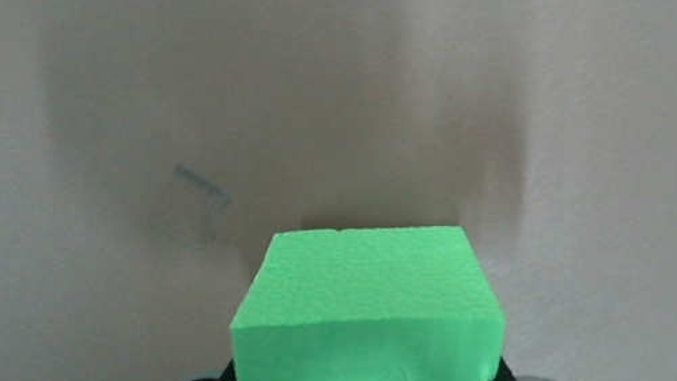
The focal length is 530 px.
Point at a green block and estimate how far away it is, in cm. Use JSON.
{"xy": [369, 329], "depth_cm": 11.0}
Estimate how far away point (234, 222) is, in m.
0.171
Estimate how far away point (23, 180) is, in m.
0.167
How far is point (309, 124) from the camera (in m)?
0.164
